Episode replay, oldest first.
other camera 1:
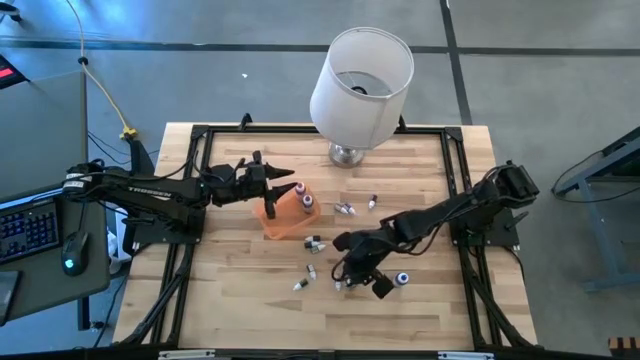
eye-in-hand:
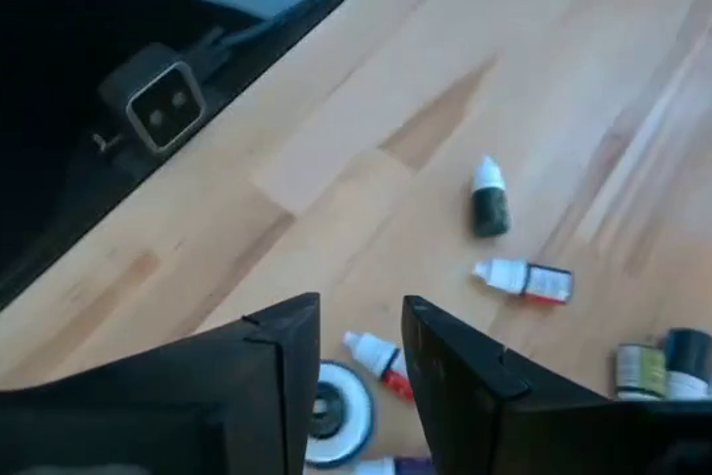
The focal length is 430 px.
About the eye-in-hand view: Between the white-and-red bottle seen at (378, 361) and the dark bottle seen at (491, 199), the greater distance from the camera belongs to the dark bottle.
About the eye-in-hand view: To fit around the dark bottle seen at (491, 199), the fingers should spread 1.9 centimetres.
